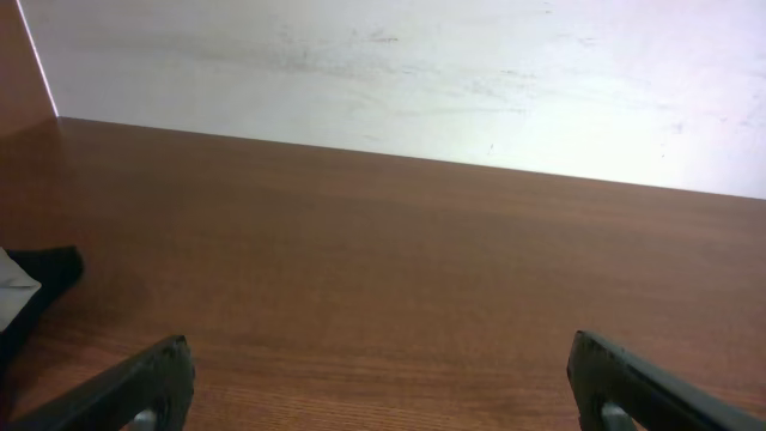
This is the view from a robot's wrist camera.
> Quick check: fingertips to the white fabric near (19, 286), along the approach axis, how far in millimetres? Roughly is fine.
170
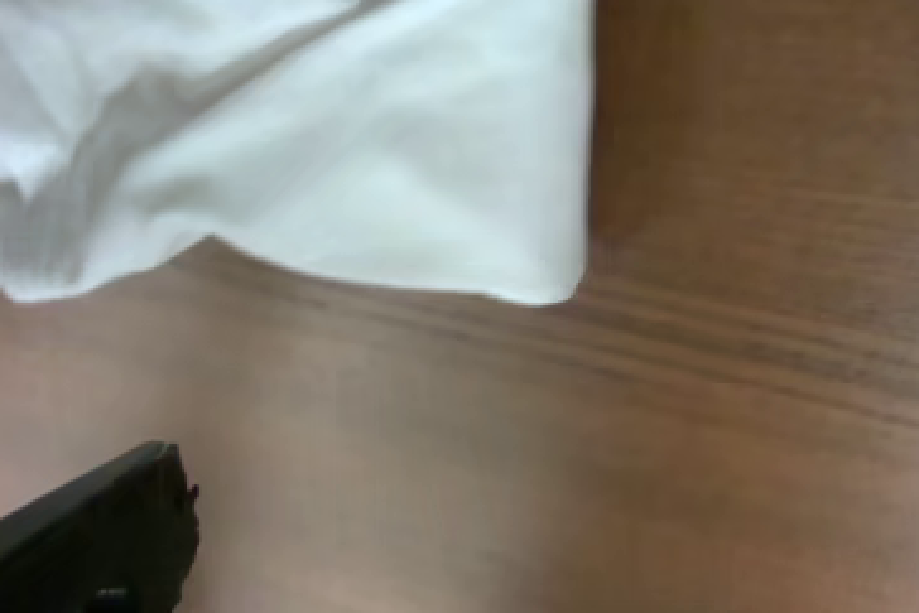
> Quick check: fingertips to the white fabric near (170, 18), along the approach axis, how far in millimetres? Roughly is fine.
152
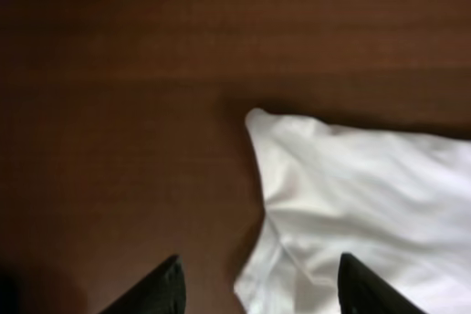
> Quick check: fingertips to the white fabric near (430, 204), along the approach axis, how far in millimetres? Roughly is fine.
152
